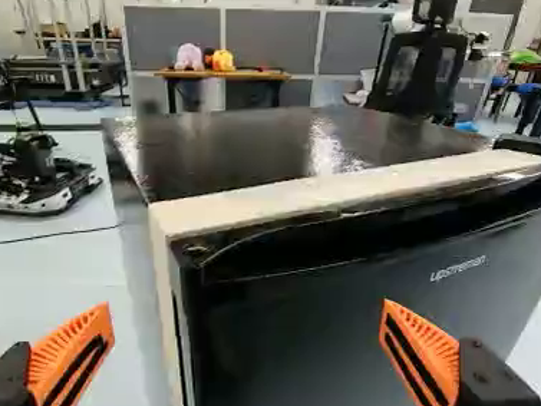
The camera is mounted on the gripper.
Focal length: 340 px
Need the closer of the surface at (160, 178) and the surface at (144, 12) to the camera. Tell me briefly. The surface at (160, 178), by the look of it.
depth of the surface at (187, 135) relative to the surface at (286, 185), how much more
(in cm) Tell me briefly. Approximately 13.4 cm.
Camera-to-surface at (180, 86) range? (in cm) Tell me briefly. Somewhere near 302.9 cm.
What distance is the surface at (448, 85) from the camera at? (in cm) Tell me briefly. 186.2 cm.
Between the surface at (382, 286) and the surface at (160, 178), how far is it? (in cm) Tell me briefly. I get 18.4 cm.
If I'm looking through this camera, how far away is the surface at (382, 286)? (in cm) Tell me briefly. Looks like 24.3 cm.
